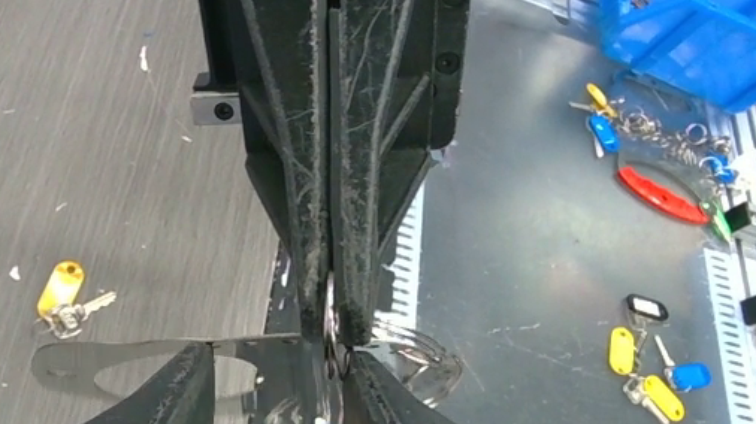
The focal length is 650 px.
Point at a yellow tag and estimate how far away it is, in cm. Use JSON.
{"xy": [63, 287], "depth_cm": 47.7}
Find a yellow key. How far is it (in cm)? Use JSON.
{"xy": [656, 387], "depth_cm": 59.7}
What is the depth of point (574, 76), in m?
0.750
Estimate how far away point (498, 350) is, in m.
0.568
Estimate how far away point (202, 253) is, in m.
0.525
